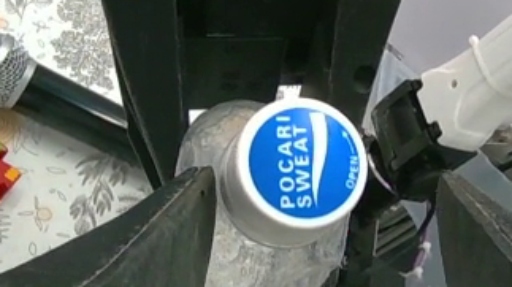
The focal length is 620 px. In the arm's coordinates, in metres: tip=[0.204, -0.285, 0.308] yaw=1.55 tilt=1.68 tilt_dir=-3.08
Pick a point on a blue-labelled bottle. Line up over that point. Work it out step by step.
Blue-labelled bottle: at (289, 165)
Spot straight below the gripper: (251, 244)
Offset right in the image ≈ -0.017 m (measured parallel to the ground, though from here the point appears right of the landing spot)
Offset up in the image ≈ -0.010 m (measured parallel to the ground, though from here the point appears above the landing spot)
Image right, in the arm's axes = (cos(yaw), sin(yaw)) = (cos(1.55), sin(1.55)) = (0.021, 1.000)
Image up, in the arm's axes = (-sin(yaw), cos(yaw)) = (-1.000, 0.021)
Move = offset right × image right + offset up × image up = -0.017 × (0.021, 1.000) + (-0.010) × (-1.000, 0.021) = (0.010, -0.017) m
Target = tip + move = (0.204, -0.285) + (0.010, -0.017) = (0.214, -0.302) m
Distance to move = √(0.010² + (-0.017)²) = 0.01972 m
Lined up to begin with (within 0.02 m)? 0.01972 < 0.02, so yes
